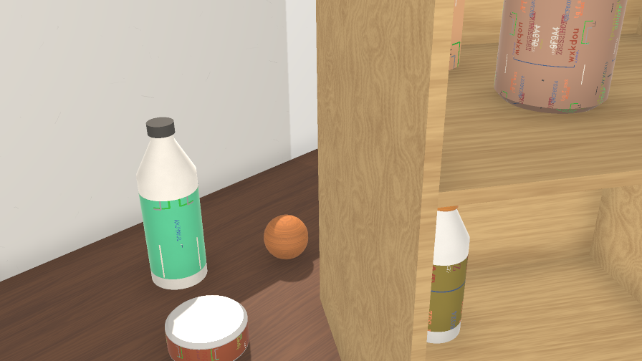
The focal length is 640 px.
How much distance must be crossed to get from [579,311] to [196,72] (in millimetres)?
578

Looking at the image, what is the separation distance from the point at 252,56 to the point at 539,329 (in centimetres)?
55.7

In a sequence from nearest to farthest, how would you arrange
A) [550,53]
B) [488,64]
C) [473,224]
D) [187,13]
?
[550,53], [488,64], [473,224], [187,13]

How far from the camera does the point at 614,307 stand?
710mm

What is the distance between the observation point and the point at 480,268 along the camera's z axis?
0.776 m

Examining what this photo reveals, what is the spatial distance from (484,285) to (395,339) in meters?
0.336

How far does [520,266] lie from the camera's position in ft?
2.569

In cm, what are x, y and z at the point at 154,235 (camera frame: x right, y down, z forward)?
(-19.1, 6.3, 73.6)

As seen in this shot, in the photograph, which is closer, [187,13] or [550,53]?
[550,53]

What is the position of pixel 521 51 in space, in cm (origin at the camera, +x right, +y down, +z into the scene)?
(14.4, -9.3, 45.9)

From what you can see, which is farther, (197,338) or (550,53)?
(197,338)

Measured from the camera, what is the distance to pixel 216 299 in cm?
69.0

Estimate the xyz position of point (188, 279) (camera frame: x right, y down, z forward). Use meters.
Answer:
(-0.158, 0.118, 0.765)

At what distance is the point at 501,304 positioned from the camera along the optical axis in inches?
28.23

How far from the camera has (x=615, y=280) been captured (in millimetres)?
756

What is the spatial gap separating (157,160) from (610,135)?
46.2cm

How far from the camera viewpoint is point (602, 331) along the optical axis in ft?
2.213

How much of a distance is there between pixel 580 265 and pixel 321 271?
324 millimetres

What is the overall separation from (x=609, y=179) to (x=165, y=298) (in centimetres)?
53.0

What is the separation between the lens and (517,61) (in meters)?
0.464

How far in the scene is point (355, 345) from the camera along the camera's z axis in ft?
1.891

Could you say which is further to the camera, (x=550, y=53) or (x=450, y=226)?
(x=450, y=226)

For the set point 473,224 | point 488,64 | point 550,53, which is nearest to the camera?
point 550,53
